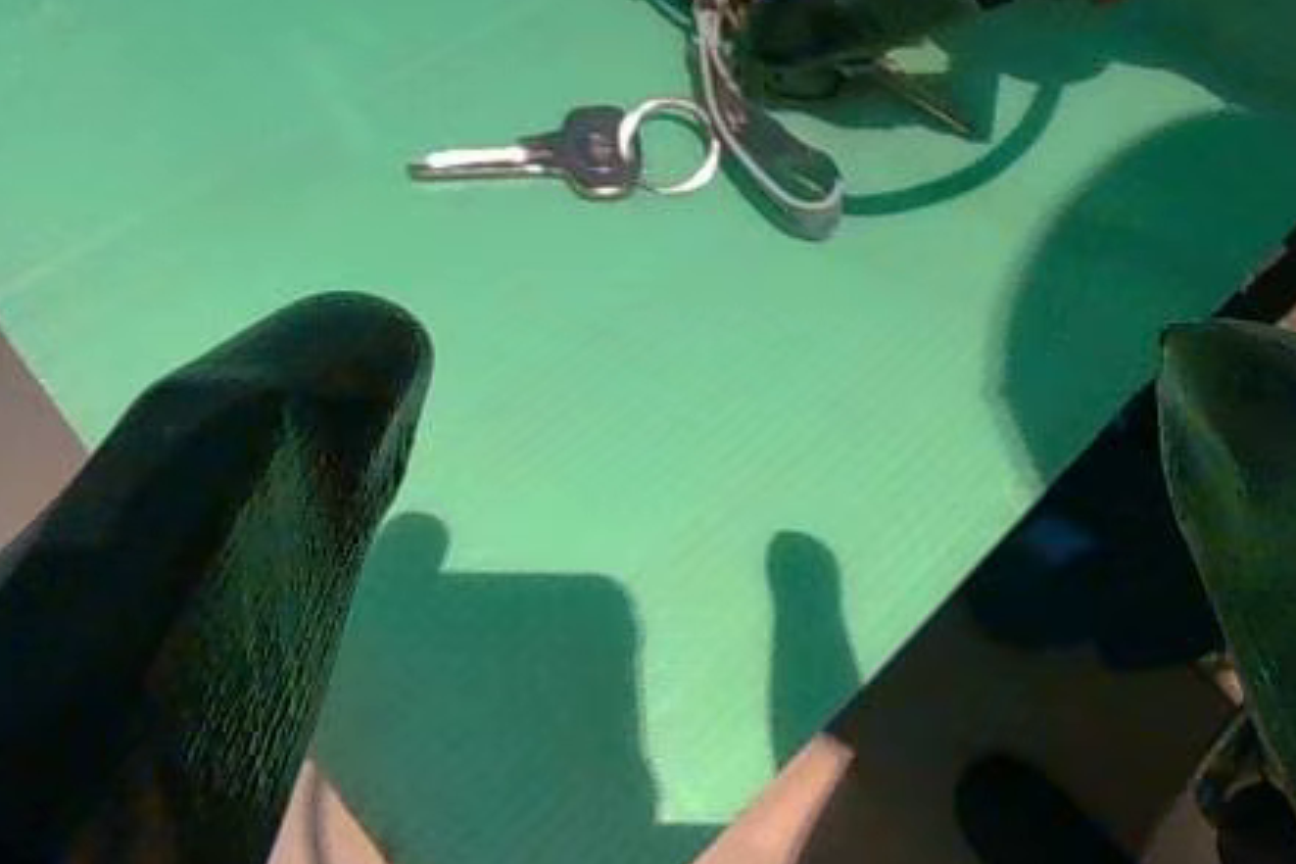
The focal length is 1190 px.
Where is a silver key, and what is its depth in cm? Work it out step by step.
Position in the image: (583, 151)
Edge pixels: (439, 152), (621, 152)
Size in pixels = 621 - 439 = 182 px
Real size ≈ 4.0 cm
Depth = focal length × real size / size in pixels = 1190 × 4.0 / 182 = 26.2 cm
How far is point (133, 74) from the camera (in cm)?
26.4
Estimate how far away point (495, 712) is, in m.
0.204
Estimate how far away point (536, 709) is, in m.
0.206
